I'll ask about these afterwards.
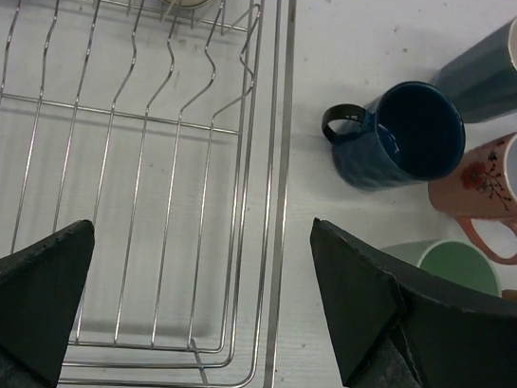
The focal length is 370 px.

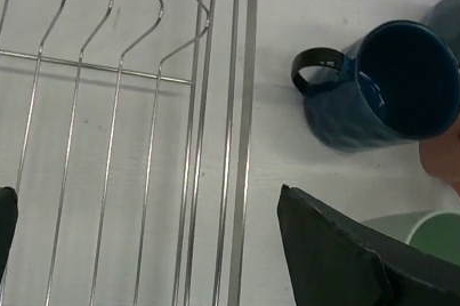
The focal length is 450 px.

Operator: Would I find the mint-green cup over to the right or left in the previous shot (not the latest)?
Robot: right
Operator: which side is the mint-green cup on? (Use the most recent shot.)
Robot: right
